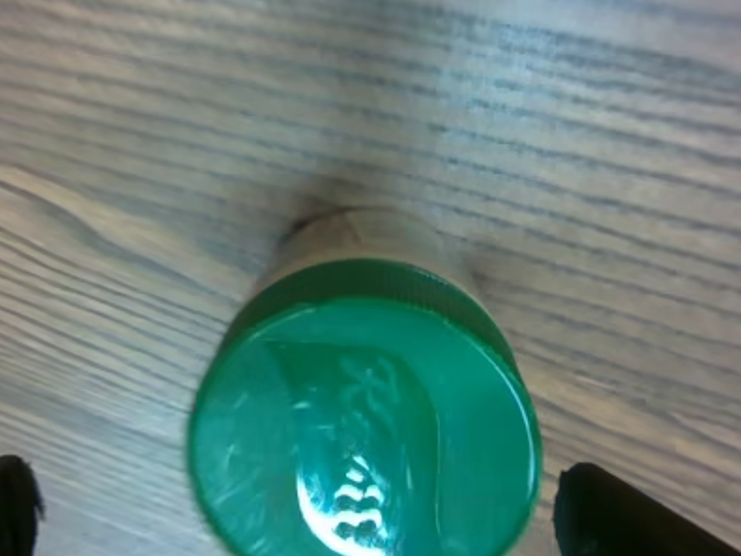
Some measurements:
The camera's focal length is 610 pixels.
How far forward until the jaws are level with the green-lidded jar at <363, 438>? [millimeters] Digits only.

15

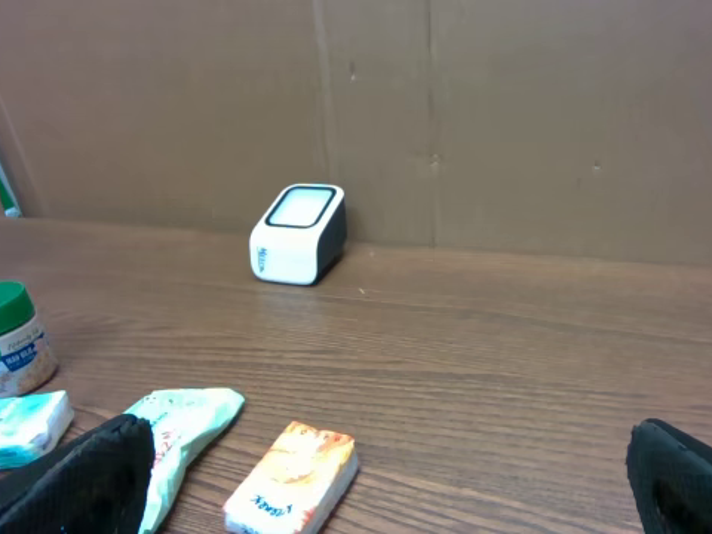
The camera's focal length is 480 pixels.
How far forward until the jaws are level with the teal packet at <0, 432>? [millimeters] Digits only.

178

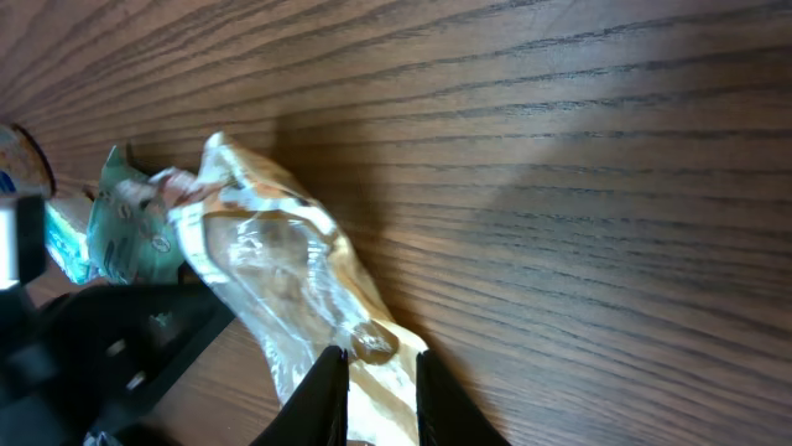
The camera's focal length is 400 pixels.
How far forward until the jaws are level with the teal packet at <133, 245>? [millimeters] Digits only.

147

